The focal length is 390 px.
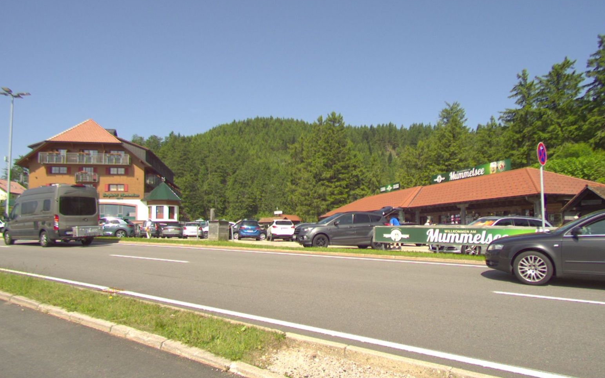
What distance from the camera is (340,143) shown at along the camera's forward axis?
6923cm

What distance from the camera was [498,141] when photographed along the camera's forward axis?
244ft

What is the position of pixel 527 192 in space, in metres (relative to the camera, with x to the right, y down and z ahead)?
(15.41, 0.22, 26.58)

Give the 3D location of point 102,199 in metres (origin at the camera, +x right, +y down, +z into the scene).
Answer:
(-8.97, 0.47, 17.73)

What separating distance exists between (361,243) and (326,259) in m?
5.19

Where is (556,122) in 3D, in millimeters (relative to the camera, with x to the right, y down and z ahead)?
(37896, -9566, 58097)

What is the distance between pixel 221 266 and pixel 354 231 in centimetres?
783

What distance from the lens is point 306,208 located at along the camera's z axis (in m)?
63.4

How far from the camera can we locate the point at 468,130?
67137 mm

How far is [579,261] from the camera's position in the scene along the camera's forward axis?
22.0 feet

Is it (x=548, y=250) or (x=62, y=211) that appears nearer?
(x=548, y=250)

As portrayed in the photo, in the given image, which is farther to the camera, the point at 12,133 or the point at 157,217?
the point at 157,217

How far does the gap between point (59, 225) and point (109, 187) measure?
5719 centimetres

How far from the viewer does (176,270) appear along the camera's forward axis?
9720 mm

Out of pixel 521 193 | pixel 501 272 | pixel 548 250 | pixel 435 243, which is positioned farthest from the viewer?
pixel 521 193

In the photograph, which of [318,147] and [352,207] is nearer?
[352,207]

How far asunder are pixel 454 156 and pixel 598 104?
21.4 meters

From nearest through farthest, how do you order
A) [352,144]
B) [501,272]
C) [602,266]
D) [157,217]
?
[602,266] < [501,272] < [157,217] < [352,144]

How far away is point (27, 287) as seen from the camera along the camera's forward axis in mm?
6771

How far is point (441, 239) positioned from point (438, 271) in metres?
3.12

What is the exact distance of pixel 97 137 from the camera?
6771 cm

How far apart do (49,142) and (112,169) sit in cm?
1033

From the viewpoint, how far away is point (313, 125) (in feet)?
230
